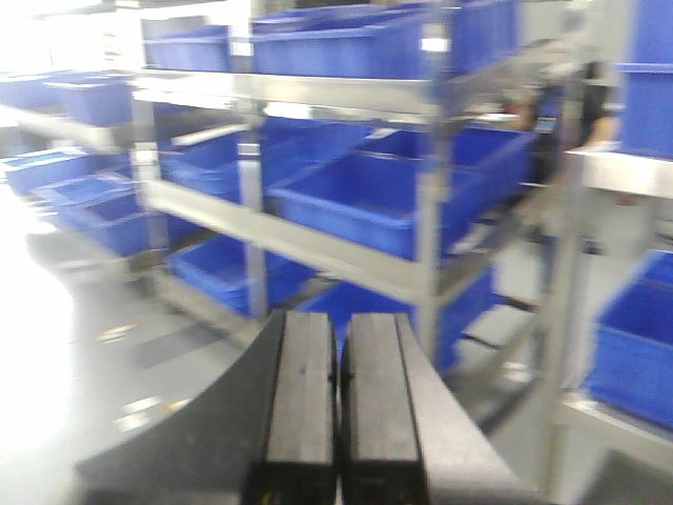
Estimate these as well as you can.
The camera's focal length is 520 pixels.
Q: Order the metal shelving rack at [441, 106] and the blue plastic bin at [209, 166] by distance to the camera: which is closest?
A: The metal shelving rack is nearer.
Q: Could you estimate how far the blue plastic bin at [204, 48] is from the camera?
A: The blue plastic bin at [204, 48] sits about 1673 mm away.
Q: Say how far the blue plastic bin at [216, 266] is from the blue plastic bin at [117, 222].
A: 537 mm or so.
